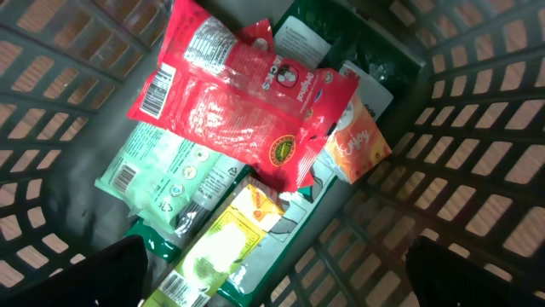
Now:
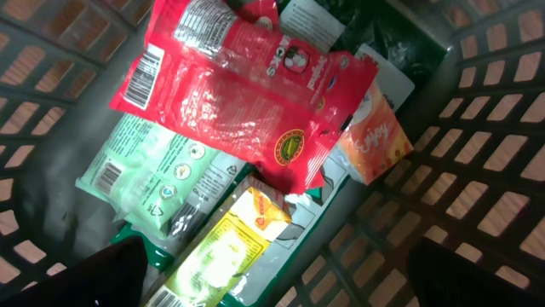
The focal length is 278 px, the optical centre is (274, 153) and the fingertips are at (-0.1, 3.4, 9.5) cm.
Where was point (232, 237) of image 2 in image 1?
[233, 227]
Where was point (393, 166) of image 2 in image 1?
[375, 167]
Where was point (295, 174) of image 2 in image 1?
[287, 174]
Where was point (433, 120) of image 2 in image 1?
[409, 127]
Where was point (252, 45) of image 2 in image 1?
[250, 64]
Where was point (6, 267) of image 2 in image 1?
[37, 255]
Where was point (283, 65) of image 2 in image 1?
[276, 80]
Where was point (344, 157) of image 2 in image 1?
[331, 159]
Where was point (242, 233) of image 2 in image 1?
[241, 224]
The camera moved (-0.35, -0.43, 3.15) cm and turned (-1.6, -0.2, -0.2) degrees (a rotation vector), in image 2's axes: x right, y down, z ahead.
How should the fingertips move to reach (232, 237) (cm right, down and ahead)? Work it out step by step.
Same point in image 1: (233, 227)
Lens distortion: small
Corrected for the turn = (233, 227) rotated by (1.6, 0.2, 0.2) degrees = (234, 219)
Parallax in y = 219 - 237 = -18 px
Pixels from centre = 219 - 153 = 66 px
Depth = (focal length × move down - pixels from centre × move ahead) / parallax = (278 × (-0.43) - 66 × 3.15) / (-18) = (-119.54 - 207.9) / (-18) = -327.44 / (-18) = 18.2 cm
Right of the camera = (x - centre x) × depth / focal length = (232 - 274) × 18.2 / 278 = -2.7 cm
Down from the camera = (y - centre y) × depth / focal length = (237 - 153) × 18.2 / 278 = 5.5 cm
From the fingertips = (right, down, depth) - fingertips = (-2.7, 5.5, 18.2) - (-0.1, 3.4, 9.5) = (-2.6, 2.1, 8.7) cm
Would the fingertips close on that exact spot? no
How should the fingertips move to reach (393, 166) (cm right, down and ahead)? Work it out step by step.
Same point in image 1: (375, 167)
Lens distortion: small
Corrected for the turn = (375, 167) rotated by (1.6, 0.2, 0.2) degrees = (376, 160)
Parallax in x = 376 - 393 = -17 px
Pixels from centre = 376 - 274 = 102 px
Depth = (focal length × move right - pixels from centre × move ahead) / parallax = (278 × (-0.35) - 102 × 3.15) / (-17) = (-97.3 - 321.3) / (-17) = -418.6 / (-17) = 24.6 cm
Right of the camera = (x - centre x) × depth / focal length = (393 - 274) × 24.6 / 278 = 10.5 cm
Down from the camera = (y - centre y) × depth / focal length = (166 - 153) × 24.6 / 278 = 1.2 cm
From the fingertips = (right, down, depth) - fingertips = (10.5, 1.2, 24.6) - (-0.1, 3.4, 9.5) = (10.6, -2.2, 15.1) cm
Would the fingertips close on that exact spot? no
